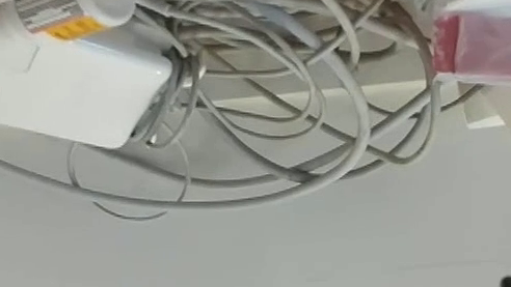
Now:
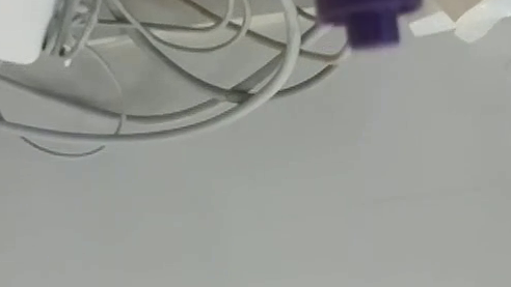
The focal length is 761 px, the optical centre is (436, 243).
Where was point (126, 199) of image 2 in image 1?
[180, 257]
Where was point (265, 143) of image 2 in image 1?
[314, 210]
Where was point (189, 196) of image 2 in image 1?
[240, 256]
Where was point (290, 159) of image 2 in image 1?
[337, 226]
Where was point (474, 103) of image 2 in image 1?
out of view
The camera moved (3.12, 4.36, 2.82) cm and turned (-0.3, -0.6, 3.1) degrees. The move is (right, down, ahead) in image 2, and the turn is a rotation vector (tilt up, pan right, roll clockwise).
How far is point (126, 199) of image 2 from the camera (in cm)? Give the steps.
Match in image 1: (180, 257)
Lens distortion: small
Corrected for the turn = (180, 257) rotated by (0.3, 0.6, -3.1) degrees = (190, 267)
Shift in y = 267 - 199 = 68 px
Pixels from centre = 267 - 243 = 24 px
Depth = (focal length * move down - pixels from centre * move ahead) / shift = (761 * 4.36 - 24 * 2.82) / 68 = (3317.96 - 67.68) / 68 = 3250.28 / 68 = 47.8 cm
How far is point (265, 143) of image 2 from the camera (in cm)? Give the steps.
Match in image 1: (314, 210)
Lens distortion: small
Corrected for the turn = (314, 210) rotated by (0.3, 0.6, -3.1) degrees = (320, 212)
Shift in y = 212 - 143 = 69 px
Pixels from centre = 212 - 243 = -31 px
Depth = (focal length * move down - pixels from centre * move ahead) / shift = (761 * 4.36 - (-31) * 2.82) / 69 = (3317.96 - (-87.42)) / 69 = 3405.38 / 69 = 49.4 cm
